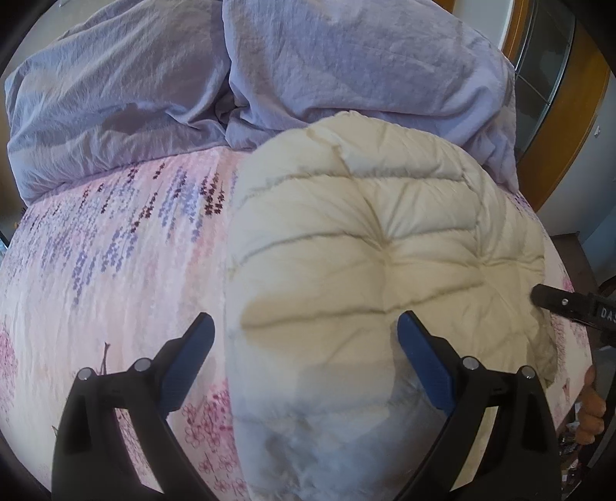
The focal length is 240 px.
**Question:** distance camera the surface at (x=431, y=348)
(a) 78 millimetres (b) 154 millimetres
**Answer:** (a)

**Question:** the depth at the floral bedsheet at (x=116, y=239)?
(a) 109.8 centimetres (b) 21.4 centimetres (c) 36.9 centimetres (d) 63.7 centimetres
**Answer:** (b)

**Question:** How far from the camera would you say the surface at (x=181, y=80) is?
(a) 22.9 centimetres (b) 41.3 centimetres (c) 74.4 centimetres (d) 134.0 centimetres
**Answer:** (a)

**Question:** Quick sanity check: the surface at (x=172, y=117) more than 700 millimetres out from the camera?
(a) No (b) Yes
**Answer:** (a)

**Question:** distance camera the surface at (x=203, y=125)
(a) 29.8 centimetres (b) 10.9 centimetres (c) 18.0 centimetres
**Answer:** (a)

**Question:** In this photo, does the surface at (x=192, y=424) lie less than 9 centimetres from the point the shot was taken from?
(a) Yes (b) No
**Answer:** (b)

